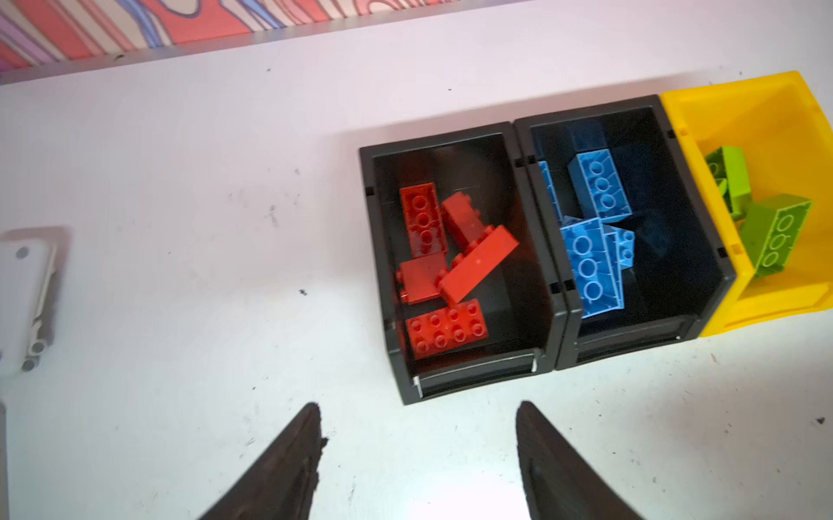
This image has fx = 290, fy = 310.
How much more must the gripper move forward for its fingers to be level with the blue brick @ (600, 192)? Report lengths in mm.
The blue brick @ (600, 192): 205 mm.
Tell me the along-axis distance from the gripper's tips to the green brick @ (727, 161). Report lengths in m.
Still 0.211 m.
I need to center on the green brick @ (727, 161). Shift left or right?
Right.
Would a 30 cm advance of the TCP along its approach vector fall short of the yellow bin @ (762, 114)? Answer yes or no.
no
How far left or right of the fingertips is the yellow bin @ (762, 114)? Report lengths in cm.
Looks like 30.4 cm to the right.
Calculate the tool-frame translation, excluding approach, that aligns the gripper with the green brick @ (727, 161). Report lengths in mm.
It's 287 mm to the right and 40 mm up in the gripper's frame.
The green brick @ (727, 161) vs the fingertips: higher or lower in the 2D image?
The green brick @ (727, 161) is higher in the 2D image.
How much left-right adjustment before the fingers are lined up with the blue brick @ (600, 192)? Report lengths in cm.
17.3 cm to the right, roughly.
